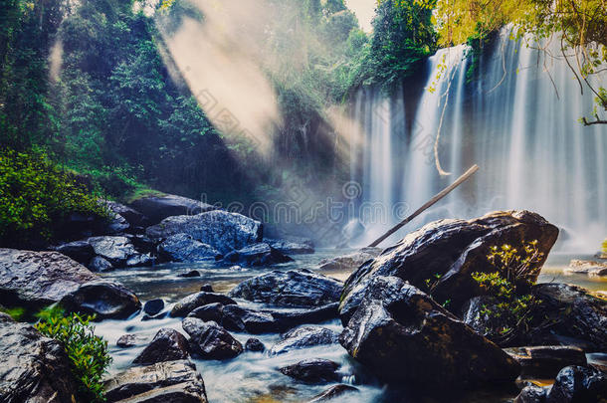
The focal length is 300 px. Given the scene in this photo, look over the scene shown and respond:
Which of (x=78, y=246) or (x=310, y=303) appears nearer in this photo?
(x=310, y=303)

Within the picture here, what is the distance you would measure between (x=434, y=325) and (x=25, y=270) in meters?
6.85

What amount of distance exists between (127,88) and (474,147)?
2500cm

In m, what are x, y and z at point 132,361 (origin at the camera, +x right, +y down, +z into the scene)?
(-1.95, 1.83, 3.39)

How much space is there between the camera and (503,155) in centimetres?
1855

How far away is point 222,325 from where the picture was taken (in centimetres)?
443

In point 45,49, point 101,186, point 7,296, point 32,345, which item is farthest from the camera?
point 45,49

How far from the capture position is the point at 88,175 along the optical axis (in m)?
16.7

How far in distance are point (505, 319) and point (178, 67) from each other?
90.6 feet

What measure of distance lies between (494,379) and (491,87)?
1828 cm

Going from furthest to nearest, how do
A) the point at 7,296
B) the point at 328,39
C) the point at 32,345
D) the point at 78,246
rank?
1. the point at 328,39
2. the point at 78,246
3. the point at 7,296
4. the point at 32,345

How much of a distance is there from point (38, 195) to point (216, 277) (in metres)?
6.14

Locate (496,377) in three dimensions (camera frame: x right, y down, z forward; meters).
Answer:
(1.72, 1.57, 2.64)

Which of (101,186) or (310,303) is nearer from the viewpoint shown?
(310,303)

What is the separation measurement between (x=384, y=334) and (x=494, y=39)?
18291mm

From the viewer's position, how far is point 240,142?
2273cm

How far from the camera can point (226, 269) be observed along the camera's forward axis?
10062mm

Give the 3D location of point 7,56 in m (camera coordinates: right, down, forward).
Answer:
(-16.99, -8.34, 17.02)

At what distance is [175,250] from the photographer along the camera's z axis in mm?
12094

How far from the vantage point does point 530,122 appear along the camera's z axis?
16.9 m

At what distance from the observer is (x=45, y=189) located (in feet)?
32.5

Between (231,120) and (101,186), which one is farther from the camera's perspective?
(231,120)

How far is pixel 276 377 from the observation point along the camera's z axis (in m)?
3.12
